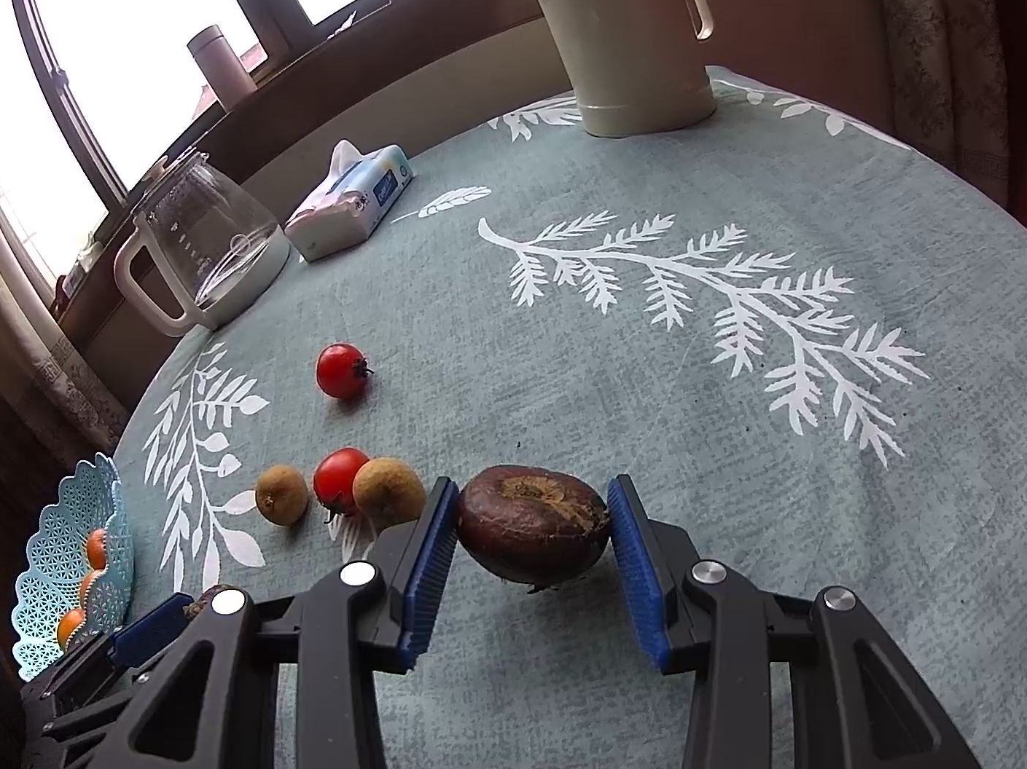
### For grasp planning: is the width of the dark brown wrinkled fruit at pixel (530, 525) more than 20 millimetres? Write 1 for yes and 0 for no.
1

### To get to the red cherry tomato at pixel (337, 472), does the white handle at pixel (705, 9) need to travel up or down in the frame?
down

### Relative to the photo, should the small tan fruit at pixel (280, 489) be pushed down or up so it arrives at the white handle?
up

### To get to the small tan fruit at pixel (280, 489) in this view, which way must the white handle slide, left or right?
left

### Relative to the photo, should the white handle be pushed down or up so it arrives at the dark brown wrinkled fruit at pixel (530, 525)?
down

